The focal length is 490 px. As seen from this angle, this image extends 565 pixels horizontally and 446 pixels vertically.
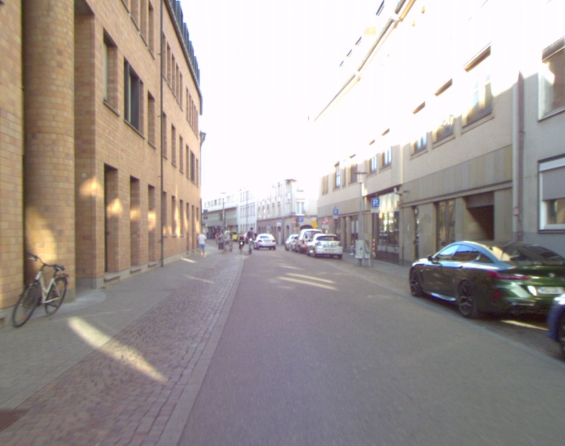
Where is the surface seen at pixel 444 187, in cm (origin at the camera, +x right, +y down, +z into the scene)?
(597, -130, 1871)

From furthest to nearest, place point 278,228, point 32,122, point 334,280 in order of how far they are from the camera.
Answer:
1. point 278,228
2. point 334,280
3. point 32,122

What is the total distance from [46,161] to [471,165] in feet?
41.4

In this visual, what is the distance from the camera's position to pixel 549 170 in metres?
11.8

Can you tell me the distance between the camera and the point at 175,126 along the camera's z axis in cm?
2638

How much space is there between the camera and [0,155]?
297 inches

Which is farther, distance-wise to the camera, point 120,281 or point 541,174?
point 120,281

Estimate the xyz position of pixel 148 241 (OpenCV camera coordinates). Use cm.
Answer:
(-535, 74, 1911)

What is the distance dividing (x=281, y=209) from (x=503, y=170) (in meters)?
51.7

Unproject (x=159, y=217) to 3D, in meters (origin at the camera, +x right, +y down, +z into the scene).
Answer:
(-5.51, -0.23, 21.44)

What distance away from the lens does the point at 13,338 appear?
24.5 feet

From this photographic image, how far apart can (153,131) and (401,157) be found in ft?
38.9

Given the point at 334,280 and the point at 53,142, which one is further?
the point at 334,280

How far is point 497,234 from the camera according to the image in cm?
1439

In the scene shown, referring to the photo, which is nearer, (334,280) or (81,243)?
(81,243)

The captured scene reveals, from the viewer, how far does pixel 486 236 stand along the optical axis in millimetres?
17012

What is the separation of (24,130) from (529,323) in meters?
10.6

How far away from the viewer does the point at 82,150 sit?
12.6 meters

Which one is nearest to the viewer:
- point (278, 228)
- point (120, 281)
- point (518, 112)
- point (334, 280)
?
point (518, 112)

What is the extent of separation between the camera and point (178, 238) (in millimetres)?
27036

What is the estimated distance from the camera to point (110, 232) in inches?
583

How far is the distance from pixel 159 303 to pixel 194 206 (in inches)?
975

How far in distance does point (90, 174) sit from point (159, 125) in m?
9.71
